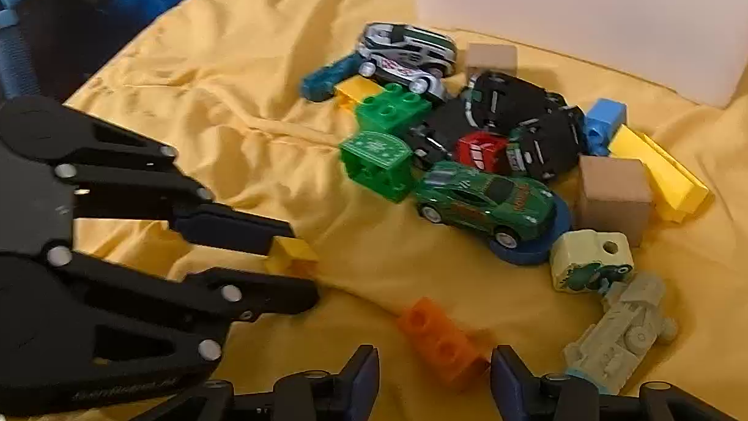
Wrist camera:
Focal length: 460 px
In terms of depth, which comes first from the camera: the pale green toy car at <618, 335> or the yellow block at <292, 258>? The pale green toy car
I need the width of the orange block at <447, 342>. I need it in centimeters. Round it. 2 cm
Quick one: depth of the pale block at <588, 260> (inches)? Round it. 7 in
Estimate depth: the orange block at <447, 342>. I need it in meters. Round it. 0.16 m
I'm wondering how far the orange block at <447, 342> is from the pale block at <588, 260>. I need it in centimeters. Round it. 6 cm
